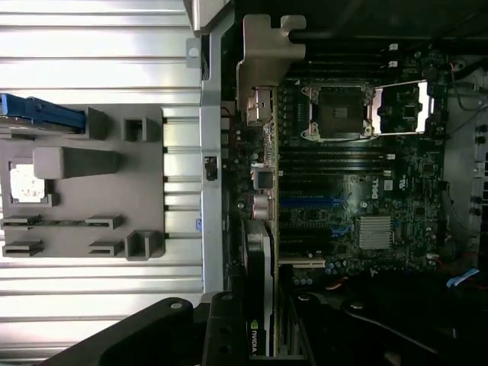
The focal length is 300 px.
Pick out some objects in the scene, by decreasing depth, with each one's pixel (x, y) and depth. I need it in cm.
gray plastic block: [90, 210]; 40.7 cm
green computer motherboard: [350, 207]; 40.1 cm
silver heat sink: [375, 232]; 39.9 cm
gray plastic block: [139, 245]; 39.8 cm
open computer chassis: [352, 145]; 39.2 cm
gray plastic block: [97, 248]; 39.0 cm
gray plastic block: [111, 223]; 38.5 cm
gray plastic block: [22, 248]; 38.4 cm
gray plastic block: [134, 130]; 38.2 cm
gray plastic block: [97, 124]; 38.0 cm
gray plastic block: [59, 162]; 26.3 cm

